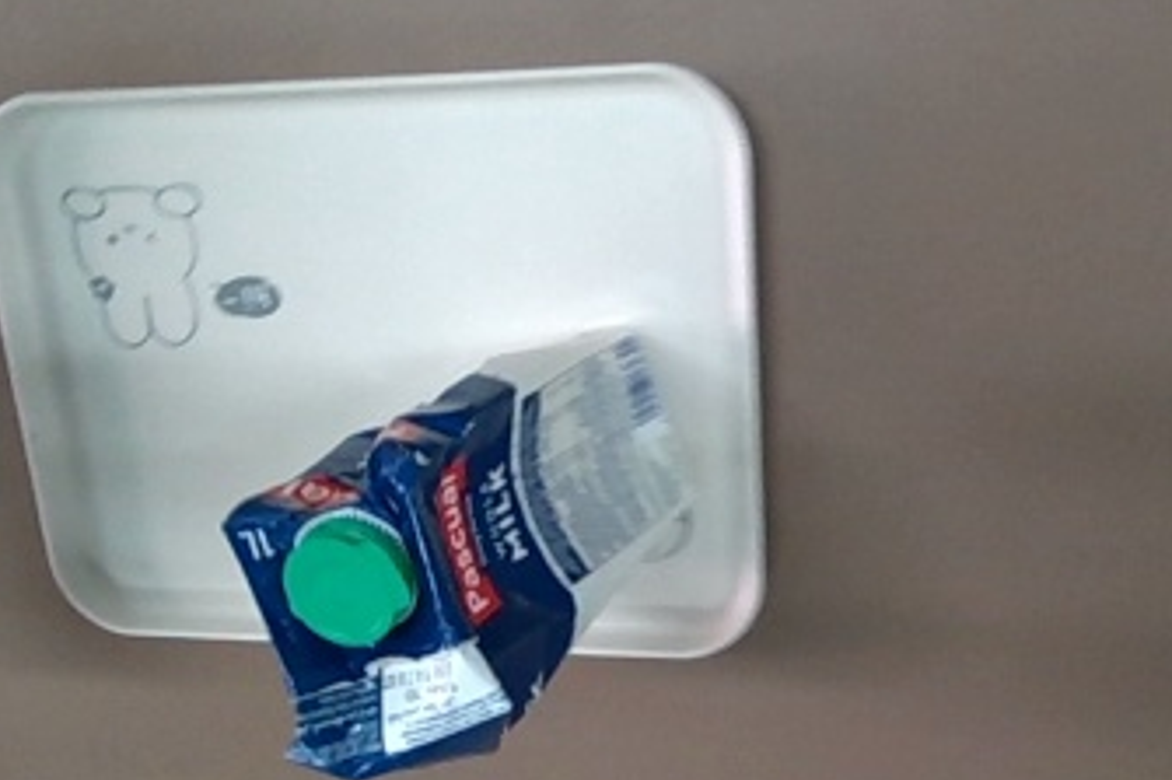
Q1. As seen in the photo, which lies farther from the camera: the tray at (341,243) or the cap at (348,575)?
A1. The tray

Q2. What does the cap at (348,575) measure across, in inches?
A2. 1.4 inches

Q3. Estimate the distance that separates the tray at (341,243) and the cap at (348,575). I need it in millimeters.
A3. 213 millimeters

